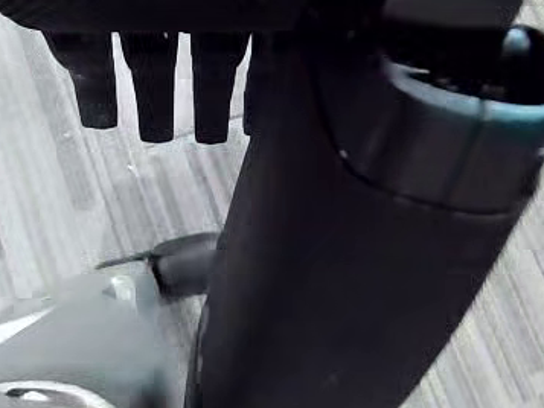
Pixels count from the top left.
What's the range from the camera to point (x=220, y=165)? ~25.8 inches.
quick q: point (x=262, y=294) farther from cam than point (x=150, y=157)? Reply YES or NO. NO.
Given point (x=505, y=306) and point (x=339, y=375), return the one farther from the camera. Point (x=505, y=306).
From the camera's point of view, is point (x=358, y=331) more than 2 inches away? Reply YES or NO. YES.
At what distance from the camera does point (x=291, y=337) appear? ~3.1 inches.
